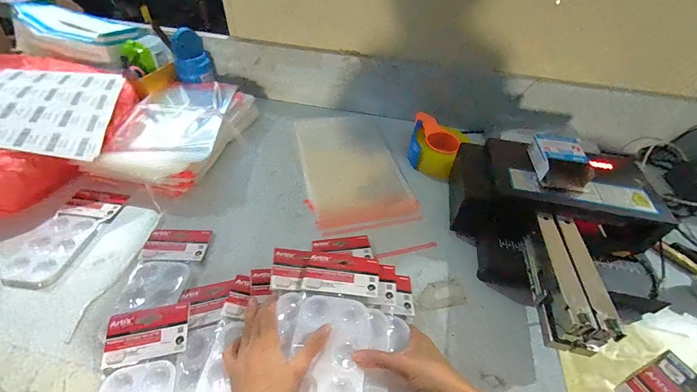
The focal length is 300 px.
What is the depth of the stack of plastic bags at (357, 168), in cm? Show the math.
Endpoints: (349, 115), (370, 228)
True size ~ 26.4 cm
Size in pixels = sqrt((370 - 349)**2 + (228 - 115)**2) = 115 px
Distance = focal length * true size / size in pixels = 300 * 26.4 / 115 = 68.9 cm
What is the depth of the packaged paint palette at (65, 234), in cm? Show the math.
Endpoints: (0, 279), (128, 195)
True size ~ 25.7 cm
Size in pixels = sqrt((128 - 0)**2 + (279 - 195)**2) = 153 px
Distance = focal length * true size / size in pixels = 300 * 25.7 / 153 = 50.4 cm
